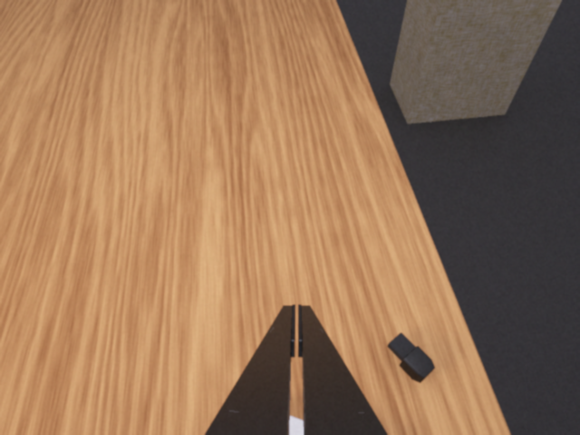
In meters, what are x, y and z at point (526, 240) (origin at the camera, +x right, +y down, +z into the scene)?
(0.832, 0.081, 1.446)

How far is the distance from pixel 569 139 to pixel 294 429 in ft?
6.381

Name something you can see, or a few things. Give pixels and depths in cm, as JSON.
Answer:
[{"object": "plug", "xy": [411, 358], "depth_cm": 32.6}]

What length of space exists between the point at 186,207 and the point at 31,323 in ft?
0.577

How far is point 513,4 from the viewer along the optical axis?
1440 millimetres

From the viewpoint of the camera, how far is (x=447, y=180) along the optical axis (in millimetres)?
1621

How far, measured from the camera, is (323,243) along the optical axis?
41.4 centimetres

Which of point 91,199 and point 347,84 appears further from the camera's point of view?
point 347,84

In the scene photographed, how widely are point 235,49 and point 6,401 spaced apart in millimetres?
525

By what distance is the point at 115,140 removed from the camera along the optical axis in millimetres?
511

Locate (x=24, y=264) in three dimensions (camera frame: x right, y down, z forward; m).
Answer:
(-0.260, 0.046, 0.404)

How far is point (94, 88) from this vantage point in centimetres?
57.6

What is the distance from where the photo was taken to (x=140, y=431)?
1.027 feet

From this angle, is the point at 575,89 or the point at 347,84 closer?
the point at 347,84

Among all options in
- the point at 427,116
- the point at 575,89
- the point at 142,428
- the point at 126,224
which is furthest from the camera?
the point at 575,89

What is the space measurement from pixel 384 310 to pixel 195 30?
0.542m

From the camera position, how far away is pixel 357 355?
1.134ft

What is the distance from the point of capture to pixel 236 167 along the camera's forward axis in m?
0.480
